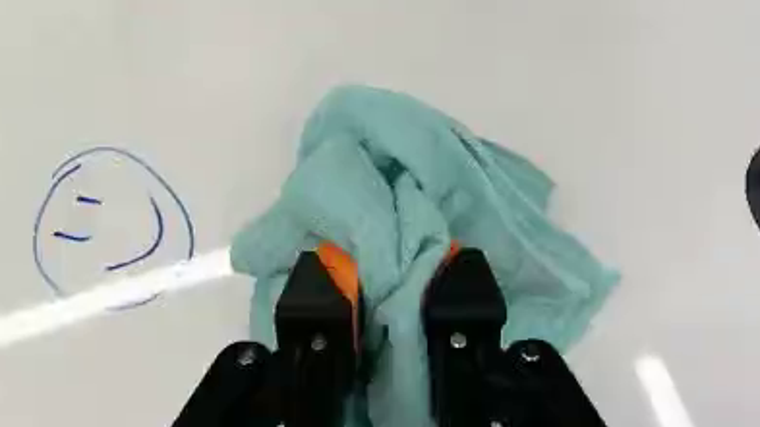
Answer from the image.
Question: Could you estimate how far the counter is from the camera?
(A) 30 cm (B) 61 cm
Answer: A

Question: What would you say the width of the doodle is?
(A) 16 cm (B) 8 cm
Answer: B

Question: the green towel vs the doodle, which is further away
(A) the green towel (B) the doodle
Answer: B

